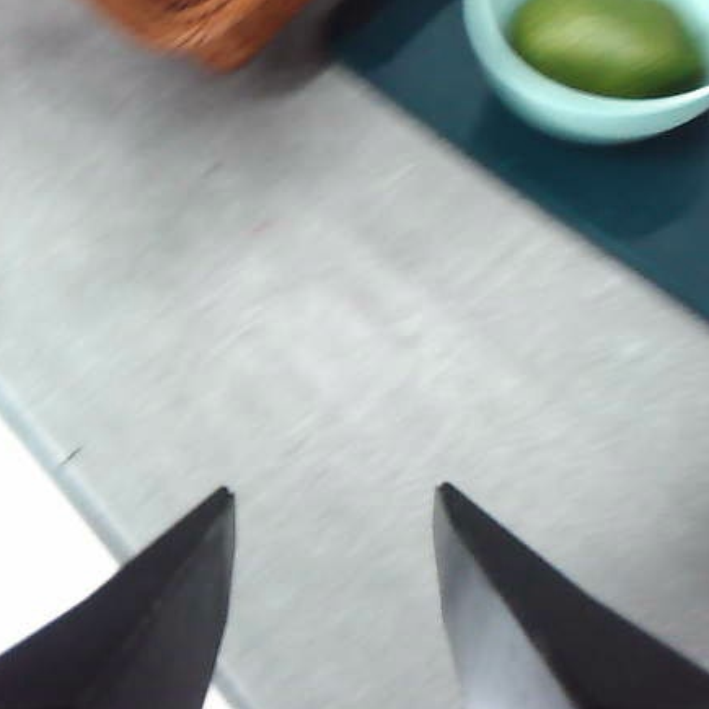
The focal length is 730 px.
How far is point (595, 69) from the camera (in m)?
0.30
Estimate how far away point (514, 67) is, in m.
0.30
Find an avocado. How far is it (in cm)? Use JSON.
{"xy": [613, 41], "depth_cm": 29.8}
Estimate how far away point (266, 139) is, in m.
0.38
